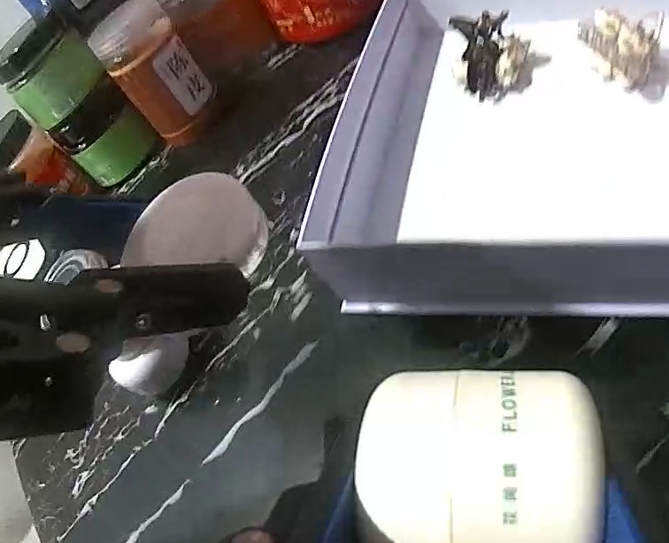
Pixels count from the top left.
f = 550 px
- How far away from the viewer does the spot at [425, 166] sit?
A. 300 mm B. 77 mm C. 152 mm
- A
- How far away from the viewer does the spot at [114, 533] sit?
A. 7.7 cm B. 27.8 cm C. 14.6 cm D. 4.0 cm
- B
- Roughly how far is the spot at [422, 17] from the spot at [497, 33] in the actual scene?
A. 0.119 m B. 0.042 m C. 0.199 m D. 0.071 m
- D
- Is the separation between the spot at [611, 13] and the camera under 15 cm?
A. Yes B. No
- B
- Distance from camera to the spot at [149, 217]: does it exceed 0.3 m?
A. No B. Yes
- A
